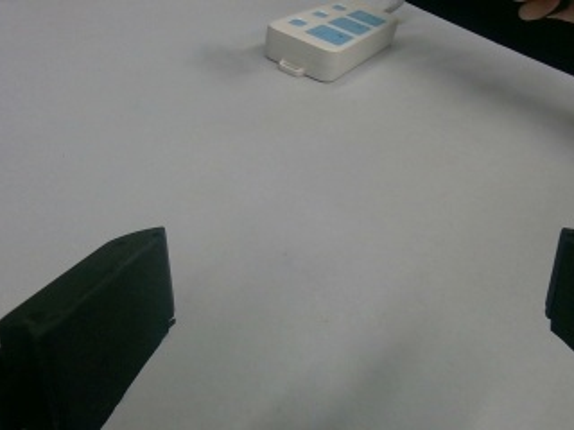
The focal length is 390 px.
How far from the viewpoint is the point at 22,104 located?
0.808ft

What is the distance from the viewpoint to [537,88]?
0.408 m

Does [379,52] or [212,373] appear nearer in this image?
[212,373]

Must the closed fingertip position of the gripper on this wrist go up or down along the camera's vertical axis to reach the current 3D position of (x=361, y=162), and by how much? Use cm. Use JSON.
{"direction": "up", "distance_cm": 4.3}

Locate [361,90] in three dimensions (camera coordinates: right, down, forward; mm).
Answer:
(65, -108, 333)

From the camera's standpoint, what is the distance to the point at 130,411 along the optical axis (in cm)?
13.6

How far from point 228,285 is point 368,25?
0.308m

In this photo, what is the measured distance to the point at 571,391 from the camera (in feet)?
0.526

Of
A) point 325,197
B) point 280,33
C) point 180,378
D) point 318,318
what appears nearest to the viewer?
point 180,378

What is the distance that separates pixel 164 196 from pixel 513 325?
0.618 feet

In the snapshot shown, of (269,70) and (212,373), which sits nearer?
(212,373)

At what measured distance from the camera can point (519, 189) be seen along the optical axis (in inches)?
10.43

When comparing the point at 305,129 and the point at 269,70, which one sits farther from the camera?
the point at 269,70

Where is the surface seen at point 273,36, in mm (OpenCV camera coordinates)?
(-11, -152, 333)

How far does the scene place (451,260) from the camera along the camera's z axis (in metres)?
0.206

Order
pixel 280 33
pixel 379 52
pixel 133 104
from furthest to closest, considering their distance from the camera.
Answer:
pixel 379 52 > pixel 280 33 > pixel 133 104

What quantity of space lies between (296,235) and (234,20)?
0.289 m

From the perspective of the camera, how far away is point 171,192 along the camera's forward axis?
212 mm

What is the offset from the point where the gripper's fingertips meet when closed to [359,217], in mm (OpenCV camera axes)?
(21, -6, 107)

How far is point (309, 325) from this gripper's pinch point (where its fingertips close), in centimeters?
6.9

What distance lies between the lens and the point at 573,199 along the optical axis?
0.266m

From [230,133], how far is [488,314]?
0.186m

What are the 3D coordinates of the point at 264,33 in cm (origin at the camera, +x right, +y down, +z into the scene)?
(-2.1, -18.0, 38.7)

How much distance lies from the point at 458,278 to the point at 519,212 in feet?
0.290

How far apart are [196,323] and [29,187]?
4.43 inches

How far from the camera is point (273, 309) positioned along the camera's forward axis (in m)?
0.171

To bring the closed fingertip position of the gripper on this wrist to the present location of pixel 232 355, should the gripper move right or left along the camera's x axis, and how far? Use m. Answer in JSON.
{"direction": "left", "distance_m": 0.041}
